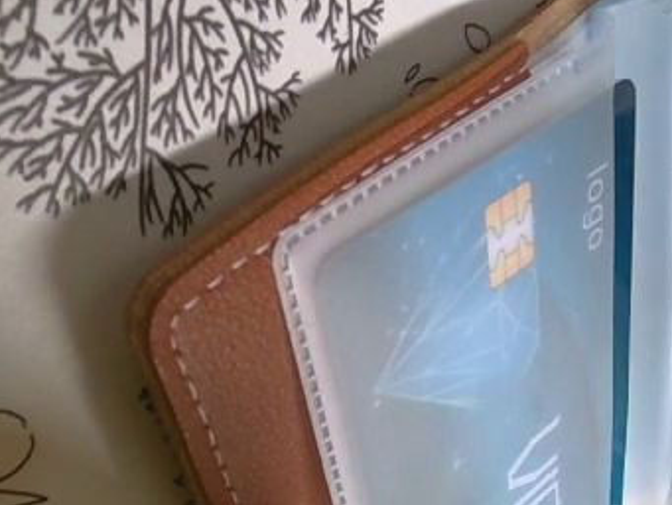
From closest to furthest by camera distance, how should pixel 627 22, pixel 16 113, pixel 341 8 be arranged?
1. pixel 16 113
2. pixel 341 8
3. pixel 627 22

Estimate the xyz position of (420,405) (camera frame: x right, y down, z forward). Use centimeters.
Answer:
(1.0, 1.8, 9.0)

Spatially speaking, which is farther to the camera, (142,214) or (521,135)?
(521,135)

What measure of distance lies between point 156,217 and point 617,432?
95 mm

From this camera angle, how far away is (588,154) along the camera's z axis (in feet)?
0.340

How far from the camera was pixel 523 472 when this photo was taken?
0.111 metres

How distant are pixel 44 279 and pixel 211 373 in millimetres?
17

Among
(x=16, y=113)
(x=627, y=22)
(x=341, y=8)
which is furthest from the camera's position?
(x=627, y=22)

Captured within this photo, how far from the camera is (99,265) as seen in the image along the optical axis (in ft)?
0.219

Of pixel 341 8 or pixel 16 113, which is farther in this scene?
pixel 341 8

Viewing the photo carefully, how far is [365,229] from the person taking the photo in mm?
77

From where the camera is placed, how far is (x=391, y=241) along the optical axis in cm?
8.0

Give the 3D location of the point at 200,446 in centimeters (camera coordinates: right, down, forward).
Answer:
(-1.3, 1.8, 6.9)

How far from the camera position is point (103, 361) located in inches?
2.72

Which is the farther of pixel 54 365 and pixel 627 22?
pixel 627 22

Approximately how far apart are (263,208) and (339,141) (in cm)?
1.6

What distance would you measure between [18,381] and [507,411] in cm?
6.5

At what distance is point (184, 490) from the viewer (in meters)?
0.080

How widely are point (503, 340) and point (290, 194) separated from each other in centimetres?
4.0

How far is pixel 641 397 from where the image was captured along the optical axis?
5.24 inches

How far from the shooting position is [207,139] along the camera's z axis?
0.238 feet

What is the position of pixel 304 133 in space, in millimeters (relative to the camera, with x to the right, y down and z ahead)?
(-3, -12, 81)

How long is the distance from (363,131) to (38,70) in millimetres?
35
